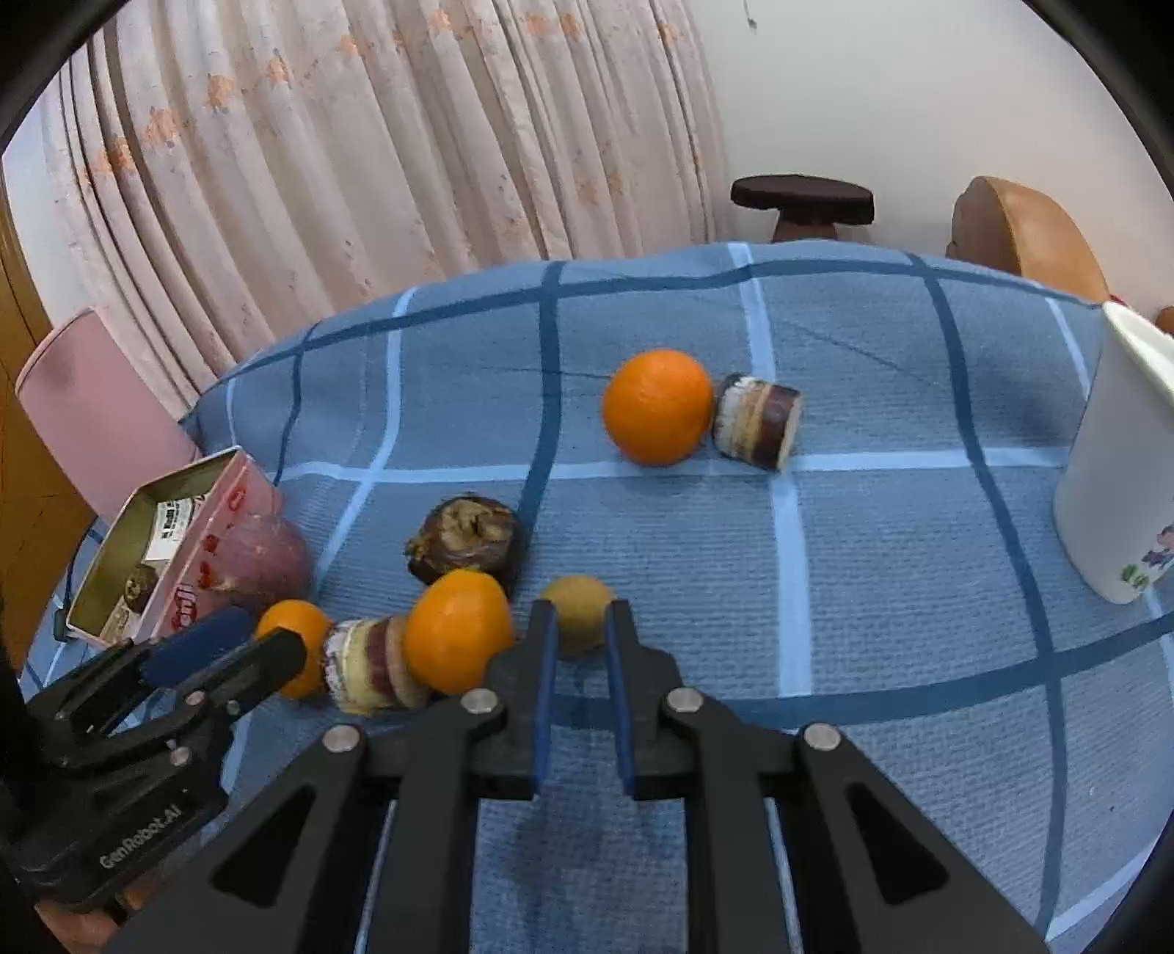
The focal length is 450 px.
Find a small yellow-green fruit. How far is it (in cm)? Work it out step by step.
Location: (580, 610)
Edge pixels: (570, 576), (595, 646)
Size in pixels = sqrt((595 - 570)^2 + (646 - 576)^2) = 74 px
True size ≈ 2.3 cm
Depth = focal length * true size / size in pixels = 450 * 2.3 / 74 = 14.0 cm
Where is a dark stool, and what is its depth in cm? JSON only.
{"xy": [804, 202], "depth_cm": 127.0}
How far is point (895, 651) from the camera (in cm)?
11.1
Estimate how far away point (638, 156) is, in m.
1.417
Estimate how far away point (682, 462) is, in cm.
19.1
